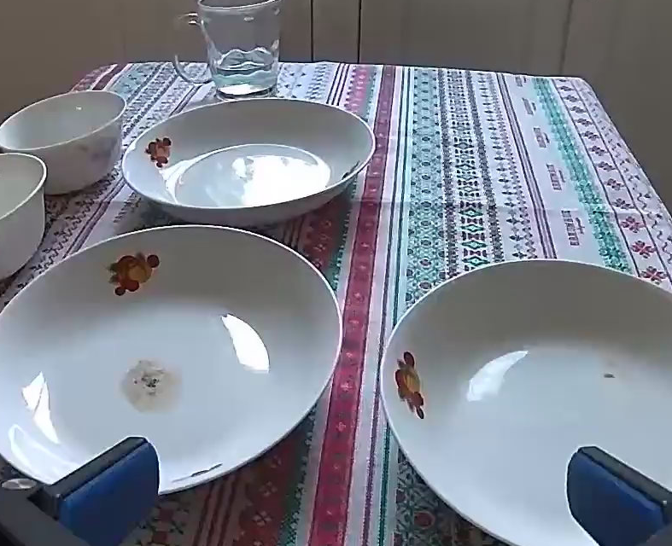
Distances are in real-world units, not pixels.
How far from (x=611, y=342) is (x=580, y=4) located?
3.037 ft

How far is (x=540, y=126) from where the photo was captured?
0.54m

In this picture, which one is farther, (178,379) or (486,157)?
(486,157)

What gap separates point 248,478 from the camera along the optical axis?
0.852 ft

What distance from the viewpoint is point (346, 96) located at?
1.949 feet

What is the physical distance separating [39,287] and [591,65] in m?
1.07

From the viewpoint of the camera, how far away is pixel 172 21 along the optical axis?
1.12m

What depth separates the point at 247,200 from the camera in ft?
1.45

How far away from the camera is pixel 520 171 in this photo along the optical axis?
475 millimetres

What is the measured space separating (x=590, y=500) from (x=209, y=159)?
0.43 m

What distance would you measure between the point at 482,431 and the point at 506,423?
13 millimetres

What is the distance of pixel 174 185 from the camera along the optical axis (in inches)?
17.99

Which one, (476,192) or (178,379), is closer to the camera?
(178,379)

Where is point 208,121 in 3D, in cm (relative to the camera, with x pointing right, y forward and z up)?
(-10.3, 50.0, 12.3)

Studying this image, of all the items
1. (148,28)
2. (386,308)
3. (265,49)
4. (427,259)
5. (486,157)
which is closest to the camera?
(386,308)

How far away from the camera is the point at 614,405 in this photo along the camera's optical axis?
281 mm

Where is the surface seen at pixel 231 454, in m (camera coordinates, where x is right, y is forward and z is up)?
(-0.045, 0.260, -0.076)

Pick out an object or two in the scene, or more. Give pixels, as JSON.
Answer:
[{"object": "glass mug", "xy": [242, 45]}]
